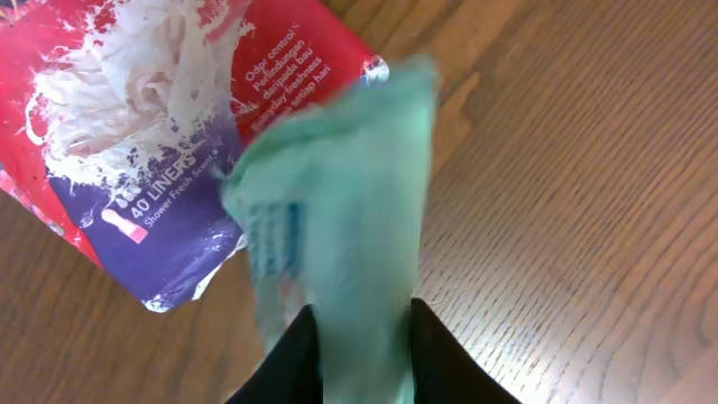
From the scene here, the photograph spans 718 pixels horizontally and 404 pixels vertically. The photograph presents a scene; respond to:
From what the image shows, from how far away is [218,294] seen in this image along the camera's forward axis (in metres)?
0.190

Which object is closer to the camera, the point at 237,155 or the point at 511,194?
the point at 237,155

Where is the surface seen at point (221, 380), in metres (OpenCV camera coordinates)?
(-0.072, 0.098, 0.195)

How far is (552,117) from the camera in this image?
0.185 meters

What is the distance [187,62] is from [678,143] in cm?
23.5

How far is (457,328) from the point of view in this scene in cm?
19.6

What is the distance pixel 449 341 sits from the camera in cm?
7.0

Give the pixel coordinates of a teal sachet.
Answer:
[337,202]

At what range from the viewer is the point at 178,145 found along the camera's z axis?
0.128m

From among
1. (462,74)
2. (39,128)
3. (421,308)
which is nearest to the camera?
(421,308)

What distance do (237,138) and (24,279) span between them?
0.510 ft

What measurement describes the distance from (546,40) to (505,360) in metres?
0.169

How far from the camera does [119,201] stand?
0.424 ft

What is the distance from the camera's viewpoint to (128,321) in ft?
0.625

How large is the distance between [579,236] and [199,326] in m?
0.207

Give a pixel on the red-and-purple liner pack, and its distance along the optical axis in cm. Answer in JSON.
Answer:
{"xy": [135, 135], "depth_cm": 12.6}

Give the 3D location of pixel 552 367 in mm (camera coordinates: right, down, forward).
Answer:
(109, 92, 199)

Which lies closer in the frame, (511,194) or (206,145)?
(206,145)

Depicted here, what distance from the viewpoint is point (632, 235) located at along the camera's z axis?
19.2cm
